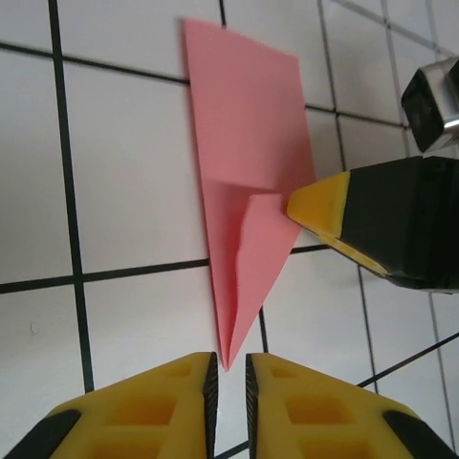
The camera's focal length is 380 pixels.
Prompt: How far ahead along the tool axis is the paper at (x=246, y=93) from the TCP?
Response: 7.1 inches

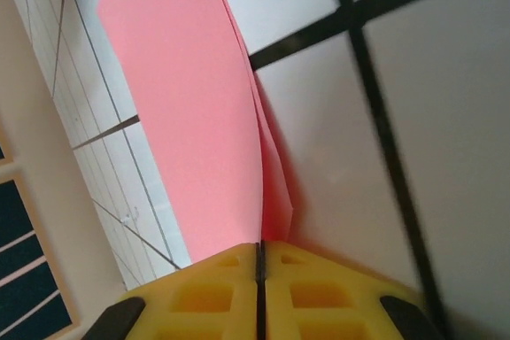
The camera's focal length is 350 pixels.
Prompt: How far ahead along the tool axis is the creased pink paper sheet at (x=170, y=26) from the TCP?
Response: 1.8 inches

